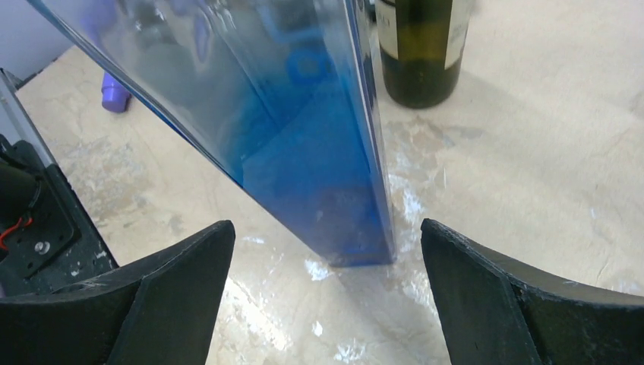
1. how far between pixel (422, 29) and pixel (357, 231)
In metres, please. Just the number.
0.157
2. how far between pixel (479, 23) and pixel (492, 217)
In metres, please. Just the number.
0.224
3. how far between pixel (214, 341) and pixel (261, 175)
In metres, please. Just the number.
0.210
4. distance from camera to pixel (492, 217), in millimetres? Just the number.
273
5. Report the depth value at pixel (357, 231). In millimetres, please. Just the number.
206
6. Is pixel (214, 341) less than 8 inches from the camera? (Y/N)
N.
